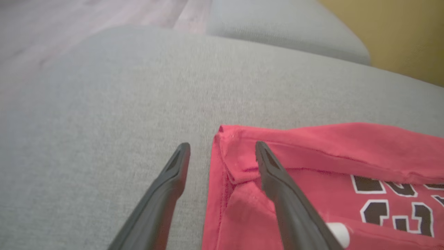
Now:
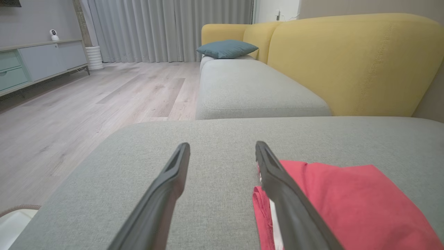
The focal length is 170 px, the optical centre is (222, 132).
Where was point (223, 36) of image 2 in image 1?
out of view
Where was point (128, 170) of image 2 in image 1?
[112, 82]
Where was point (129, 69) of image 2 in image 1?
out of view
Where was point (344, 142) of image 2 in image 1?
[403, 102]
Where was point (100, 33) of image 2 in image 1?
out of view
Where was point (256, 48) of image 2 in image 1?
out of view
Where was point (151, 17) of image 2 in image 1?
out of view
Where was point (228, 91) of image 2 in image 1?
[255, 8]
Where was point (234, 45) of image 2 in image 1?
out of view
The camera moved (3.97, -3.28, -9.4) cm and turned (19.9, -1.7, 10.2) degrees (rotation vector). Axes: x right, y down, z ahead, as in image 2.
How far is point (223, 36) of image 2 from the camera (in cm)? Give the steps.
Same point in image 1: out of view, so can't triangulate
Depth ≈ 260.1 cm
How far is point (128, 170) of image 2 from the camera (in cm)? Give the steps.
Same point in image 1: (112, 82)
Lens distortion: small
Without the rotation = (112, 82) rotated by (-19.9, 1.7, -10.2) degrees = (119, 161)
Parallax in x = 119 − 128 = -9 px, too small to triangulate
Depth ≈ 31.1 cm
